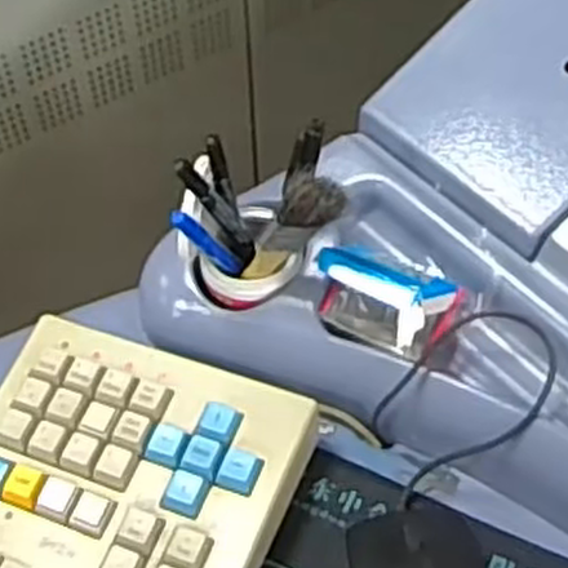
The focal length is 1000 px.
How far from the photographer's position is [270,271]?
1.680 ft

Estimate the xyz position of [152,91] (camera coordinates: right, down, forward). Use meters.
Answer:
(-0.139, -0.204, 1.064)

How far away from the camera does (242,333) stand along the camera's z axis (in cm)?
52.4

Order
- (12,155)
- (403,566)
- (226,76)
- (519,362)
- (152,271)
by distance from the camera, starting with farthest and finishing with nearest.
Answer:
(226,76), (12,155), (152,271), (519,362), (403,566)

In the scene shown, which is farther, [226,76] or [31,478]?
[226,76]

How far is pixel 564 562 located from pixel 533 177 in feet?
0.607

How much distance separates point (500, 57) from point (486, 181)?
7.0cm

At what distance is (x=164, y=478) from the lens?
18.49 inches

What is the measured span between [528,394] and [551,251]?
0.228ft

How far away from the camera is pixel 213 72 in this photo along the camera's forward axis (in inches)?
43.45

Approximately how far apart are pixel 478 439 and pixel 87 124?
67.8 cm

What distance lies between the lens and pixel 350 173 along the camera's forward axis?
54.4 centimetres

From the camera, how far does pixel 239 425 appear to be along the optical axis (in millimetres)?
482

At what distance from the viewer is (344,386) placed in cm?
50.0

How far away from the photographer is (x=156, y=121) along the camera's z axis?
3.580ft

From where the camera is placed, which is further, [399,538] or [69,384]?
[69,384]

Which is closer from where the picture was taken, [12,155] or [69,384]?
[69,384]

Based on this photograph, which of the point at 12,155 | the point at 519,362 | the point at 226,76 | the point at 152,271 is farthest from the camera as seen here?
the point at 226,76

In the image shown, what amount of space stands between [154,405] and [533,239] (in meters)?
0.201

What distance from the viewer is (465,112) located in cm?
53.2

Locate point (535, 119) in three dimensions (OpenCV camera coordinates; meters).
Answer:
(0.125, -0.082, 0.517)

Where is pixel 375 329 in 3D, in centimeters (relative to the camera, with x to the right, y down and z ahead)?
(4.5, 2.3, 49.9)

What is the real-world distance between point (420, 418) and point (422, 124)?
0.156 metres
